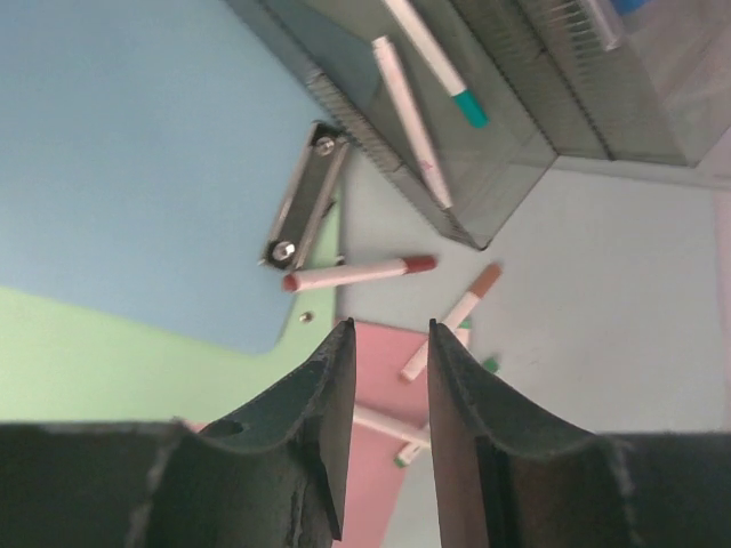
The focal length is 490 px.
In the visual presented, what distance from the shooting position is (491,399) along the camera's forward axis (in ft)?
0.284

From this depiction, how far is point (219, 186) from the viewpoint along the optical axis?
30.9 cm

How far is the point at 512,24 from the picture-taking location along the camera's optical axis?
0.829ft

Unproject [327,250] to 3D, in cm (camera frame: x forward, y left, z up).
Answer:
(34.0, 2.5, 1.6)

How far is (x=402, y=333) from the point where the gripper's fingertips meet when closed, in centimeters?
24.7

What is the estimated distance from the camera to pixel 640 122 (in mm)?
240

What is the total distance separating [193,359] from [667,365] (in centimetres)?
49.3

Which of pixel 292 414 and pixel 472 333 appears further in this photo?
pixel 472 333

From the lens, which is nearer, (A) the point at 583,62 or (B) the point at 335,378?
(B) the point at 335,378

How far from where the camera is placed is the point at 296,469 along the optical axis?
5.7 centimetres

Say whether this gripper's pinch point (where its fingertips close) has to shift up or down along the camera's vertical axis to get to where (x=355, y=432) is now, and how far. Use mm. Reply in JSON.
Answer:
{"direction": "down", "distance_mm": 111}

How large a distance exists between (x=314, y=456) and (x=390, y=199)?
30.2 cm

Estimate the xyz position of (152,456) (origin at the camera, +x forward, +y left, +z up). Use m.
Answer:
(0.033, 0.014, -0.012)

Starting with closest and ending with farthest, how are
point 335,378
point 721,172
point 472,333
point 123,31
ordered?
point 335,378 → point 123,31 → point 472,333 → point 721,172

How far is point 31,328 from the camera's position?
0.294 metres

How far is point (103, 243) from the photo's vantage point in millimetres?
295

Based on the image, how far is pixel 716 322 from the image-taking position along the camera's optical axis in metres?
0.537

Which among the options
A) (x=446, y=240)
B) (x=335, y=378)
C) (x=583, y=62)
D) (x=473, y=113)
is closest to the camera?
(x=335, y=378)

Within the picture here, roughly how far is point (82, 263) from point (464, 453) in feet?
0.940

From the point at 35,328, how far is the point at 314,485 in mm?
291

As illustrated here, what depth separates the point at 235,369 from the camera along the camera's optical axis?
13.40 inches

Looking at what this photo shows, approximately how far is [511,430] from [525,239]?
1.201ft

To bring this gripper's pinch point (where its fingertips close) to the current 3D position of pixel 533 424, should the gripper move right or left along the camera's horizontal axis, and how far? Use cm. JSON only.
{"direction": "right", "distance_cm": 1.8}

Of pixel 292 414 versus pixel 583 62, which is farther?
pixel 583 62

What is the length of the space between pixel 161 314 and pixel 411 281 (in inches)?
7.04

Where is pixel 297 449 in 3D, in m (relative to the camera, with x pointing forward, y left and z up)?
(0.063, 0.008, -0.022)

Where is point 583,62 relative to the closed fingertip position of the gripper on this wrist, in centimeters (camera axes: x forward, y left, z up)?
(8.4, -9.9, 12.1)
